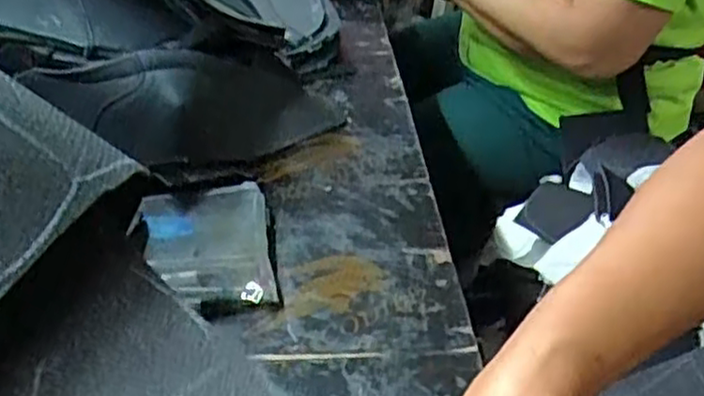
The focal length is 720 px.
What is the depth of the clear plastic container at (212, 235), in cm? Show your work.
Edges: (127, 234), (267, 234)
True size ≈ 10.1 cm
Size in the image = 267 - 127 = 140 px
Depth = focal length · true size / size in the image = 720 · 10.1 / 140 = 51.9 cm
